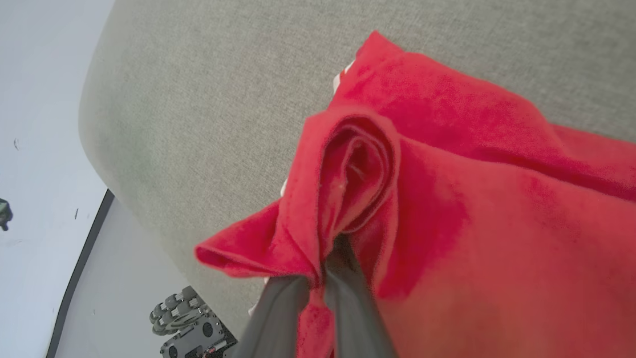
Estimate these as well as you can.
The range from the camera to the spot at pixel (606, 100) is 11.2 centimeters.
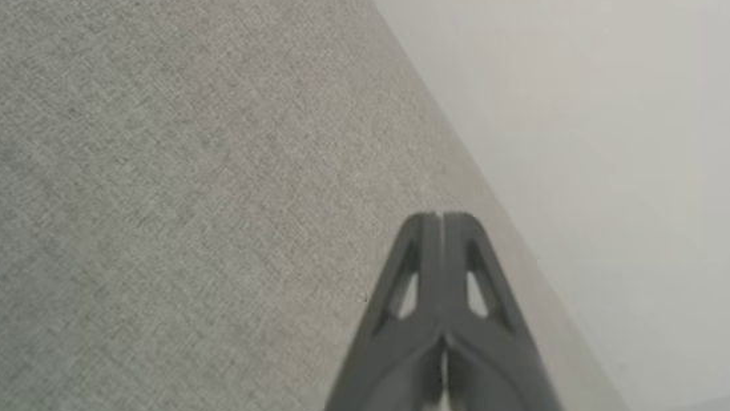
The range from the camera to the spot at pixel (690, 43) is 55.4 centimeters.
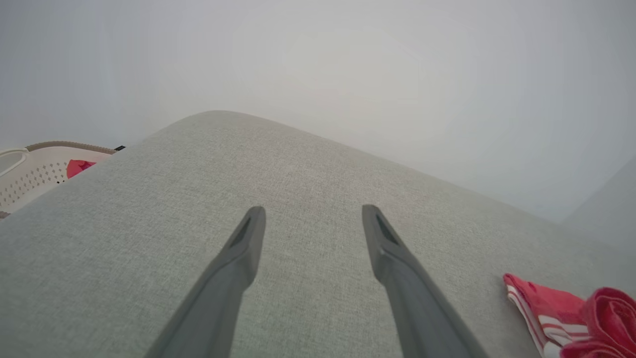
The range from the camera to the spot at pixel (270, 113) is 65.4 centimeters.
